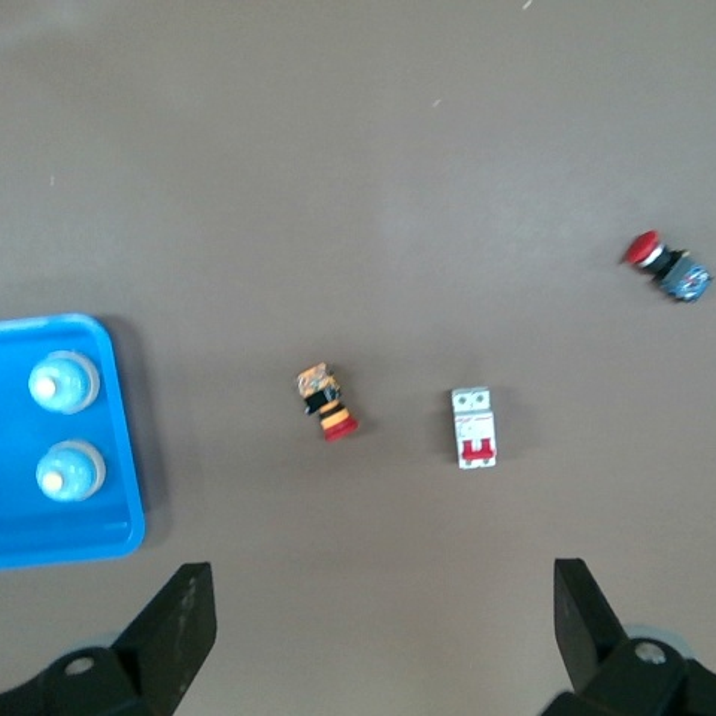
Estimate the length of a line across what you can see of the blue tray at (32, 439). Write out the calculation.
Actual span ≈ 26.7 cm
Edges: (20, 319), (45, 562)
Span in pixels = √((45 - 20)² + (562 - 319)²) = 244 px
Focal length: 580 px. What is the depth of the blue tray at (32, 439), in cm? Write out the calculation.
Depth = focal length · actual span / span in pixels = 580 · 26.7 / 244 = 63.5 cm
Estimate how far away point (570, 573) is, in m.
0.138
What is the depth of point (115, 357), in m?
0.596
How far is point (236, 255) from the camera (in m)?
0.602
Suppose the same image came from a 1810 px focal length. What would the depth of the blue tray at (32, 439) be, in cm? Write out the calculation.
Depth = focal length · actual span / span in pixels = 1810 · 26.7 / 244 = 198.1 cm
